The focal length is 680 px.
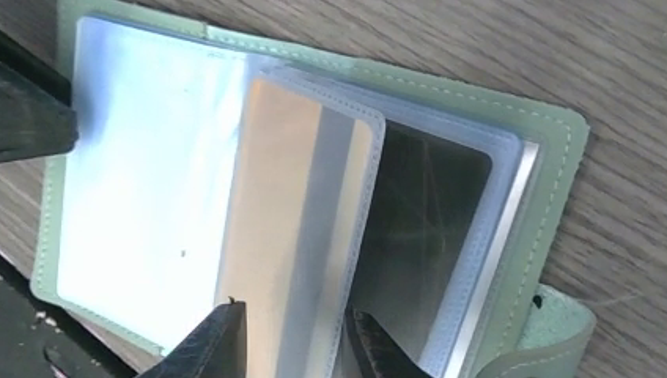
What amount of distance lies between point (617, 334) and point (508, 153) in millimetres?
51

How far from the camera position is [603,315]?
0.534ft

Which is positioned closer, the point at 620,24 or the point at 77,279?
the point at 620,24

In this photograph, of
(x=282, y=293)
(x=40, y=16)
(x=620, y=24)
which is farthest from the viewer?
(x=40, y=16)

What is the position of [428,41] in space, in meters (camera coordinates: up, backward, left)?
(0.035, -0.170, -0.023)

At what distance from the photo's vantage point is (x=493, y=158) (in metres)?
0.160

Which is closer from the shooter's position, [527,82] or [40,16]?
[527,82]

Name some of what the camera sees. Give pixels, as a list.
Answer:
- raised clear leaf (307, 229)

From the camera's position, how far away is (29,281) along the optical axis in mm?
249

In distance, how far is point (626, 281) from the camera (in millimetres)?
159

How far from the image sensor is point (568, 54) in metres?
0.157

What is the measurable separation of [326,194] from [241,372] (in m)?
0.051

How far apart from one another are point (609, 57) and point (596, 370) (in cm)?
7.4

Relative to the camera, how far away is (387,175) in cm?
17.1

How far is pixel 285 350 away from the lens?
0.609 feet

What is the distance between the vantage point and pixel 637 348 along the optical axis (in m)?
0.160

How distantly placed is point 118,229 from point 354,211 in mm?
84

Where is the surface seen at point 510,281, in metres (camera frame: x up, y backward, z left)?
(-0.022, -0.164, -0.042)
